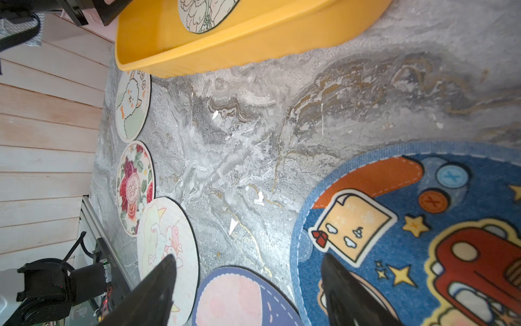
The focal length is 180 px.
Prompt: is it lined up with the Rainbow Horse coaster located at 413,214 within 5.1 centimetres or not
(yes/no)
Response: No

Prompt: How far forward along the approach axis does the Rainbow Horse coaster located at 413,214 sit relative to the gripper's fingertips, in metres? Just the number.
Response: 0.031

